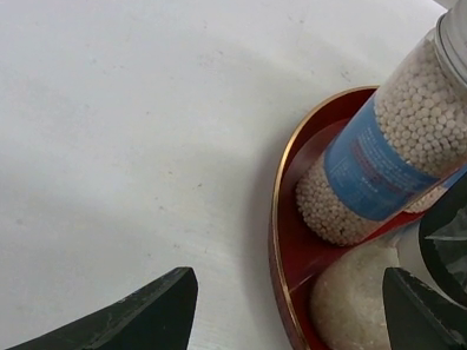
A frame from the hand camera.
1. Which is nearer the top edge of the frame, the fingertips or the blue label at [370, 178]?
the blue label at [370, 178]
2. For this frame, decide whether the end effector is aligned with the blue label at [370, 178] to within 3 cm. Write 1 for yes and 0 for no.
0
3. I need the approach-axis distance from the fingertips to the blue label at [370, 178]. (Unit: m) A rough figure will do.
0.09
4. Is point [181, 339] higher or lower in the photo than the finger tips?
lower
